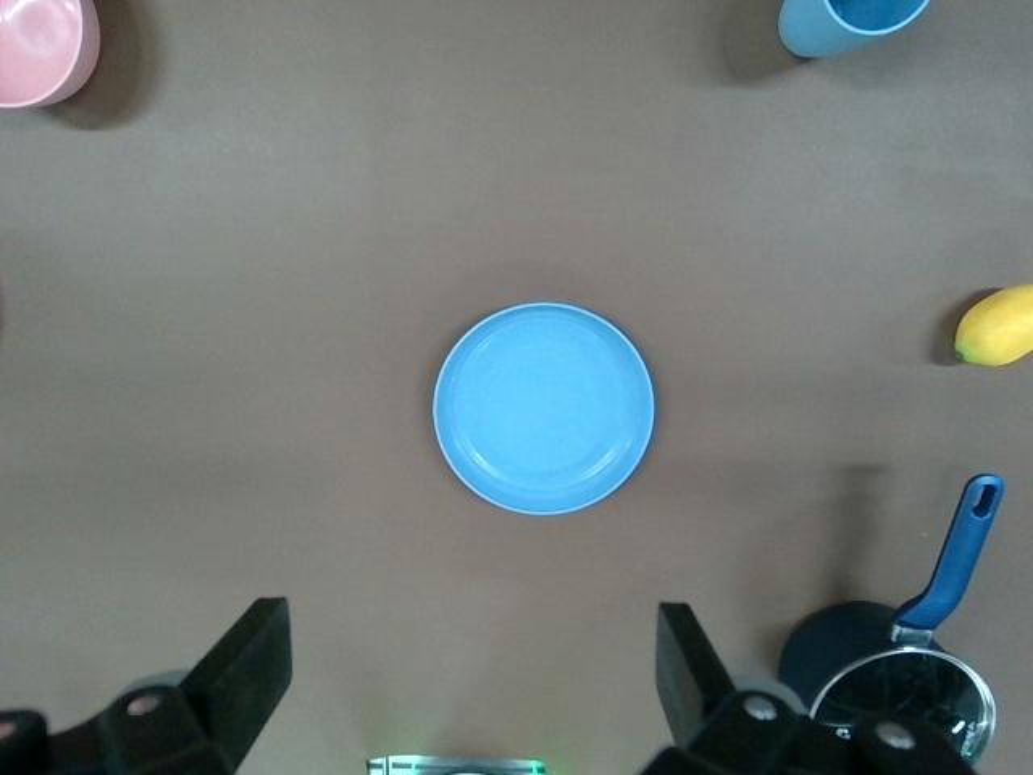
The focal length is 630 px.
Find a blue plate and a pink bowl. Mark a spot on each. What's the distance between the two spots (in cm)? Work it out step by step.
Blue plate: pixel (543, 394), depth ~ 57.6 cm
Pink bowl: pixel (49, 36), depth ~ 51.2 cm
Difference in the image plane ~ 50.5 cm
Depth difference = 57.6 - 51.2 = 6.4 cm
Total distance = sqrt(difference in the image plane**2 + depth difference**2) = sqrt(50.5**2 + 6.4**2) = 50.9 cm
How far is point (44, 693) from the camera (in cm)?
67.2
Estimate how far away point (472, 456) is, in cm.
58.5
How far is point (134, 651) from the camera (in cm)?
65.8
